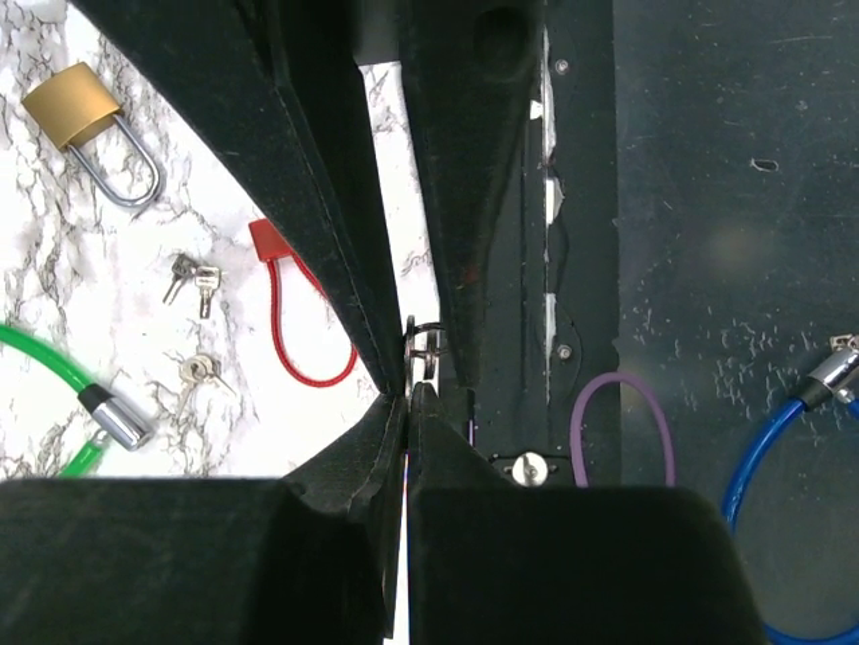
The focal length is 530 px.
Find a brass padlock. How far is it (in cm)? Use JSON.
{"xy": [70, 106], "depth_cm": 39.4}
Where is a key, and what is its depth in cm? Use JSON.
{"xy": [183, 268], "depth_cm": 41.1}
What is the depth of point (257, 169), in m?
0.082
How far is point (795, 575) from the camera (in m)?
0.442
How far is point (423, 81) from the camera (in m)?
0.070
